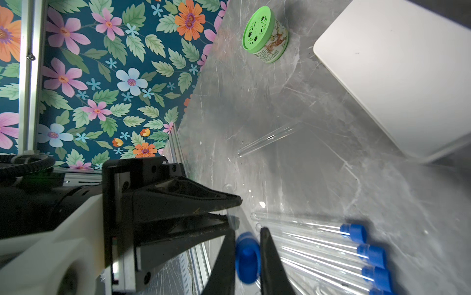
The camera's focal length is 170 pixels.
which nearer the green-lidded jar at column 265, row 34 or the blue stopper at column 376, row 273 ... blue stopper
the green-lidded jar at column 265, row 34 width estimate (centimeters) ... 8
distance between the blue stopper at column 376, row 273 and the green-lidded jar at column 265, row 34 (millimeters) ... 298
